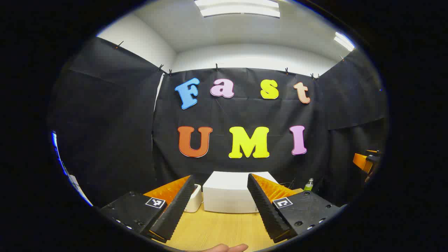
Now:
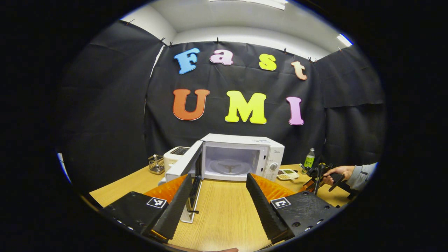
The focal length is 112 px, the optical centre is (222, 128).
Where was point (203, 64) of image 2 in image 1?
[204, 97]
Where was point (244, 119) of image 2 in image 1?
[247, 155]
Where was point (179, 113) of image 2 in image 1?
[185, 150]
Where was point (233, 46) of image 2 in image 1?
[233, 72]
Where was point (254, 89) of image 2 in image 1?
[256, 123]
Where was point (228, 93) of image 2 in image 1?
[231, 129]
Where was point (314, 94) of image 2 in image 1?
[317, 117]
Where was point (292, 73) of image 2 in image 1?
[294, 98]
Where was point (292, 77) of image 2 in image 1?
[295, 103]
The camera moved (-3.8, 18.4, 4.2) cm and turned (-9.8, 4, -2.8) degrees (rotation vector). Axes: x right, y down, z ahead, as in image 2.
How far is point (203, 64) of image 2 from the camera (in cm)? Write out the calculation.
In image 1: (204, 97)
Lens distortion: too large to triangulate
Depth by eye ≈ 87.8 cm
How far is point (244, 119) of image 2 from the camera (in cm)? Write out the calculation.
In image 1: (247, 155)
Lens distortion: too large to triangulate
Depth by eye ≈ 88.8 cm
